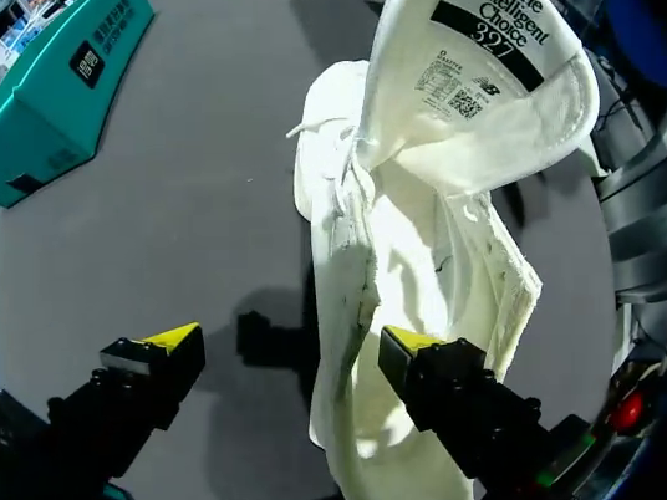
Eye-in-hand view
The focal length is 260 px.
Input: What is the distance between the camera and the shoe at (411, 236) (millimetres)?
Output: About 173 mm
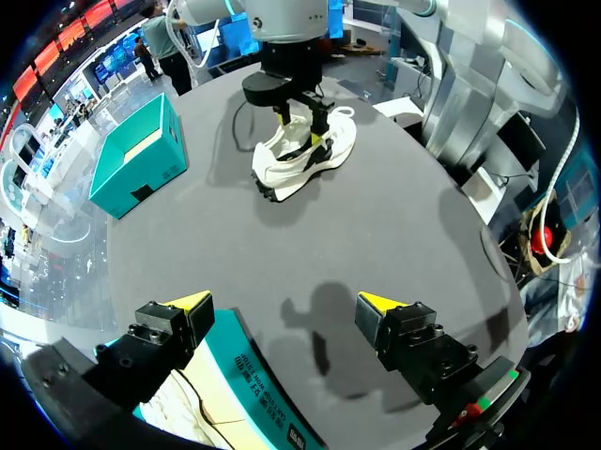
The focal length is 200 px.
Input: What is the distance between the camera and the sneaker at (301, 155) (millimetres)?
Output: About 359 mm
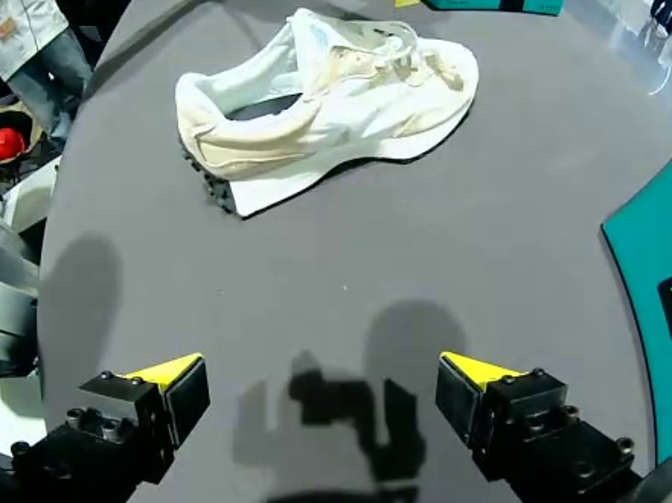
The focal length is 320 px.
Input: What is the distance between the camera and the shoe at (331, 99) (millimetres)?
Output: About 209 mm
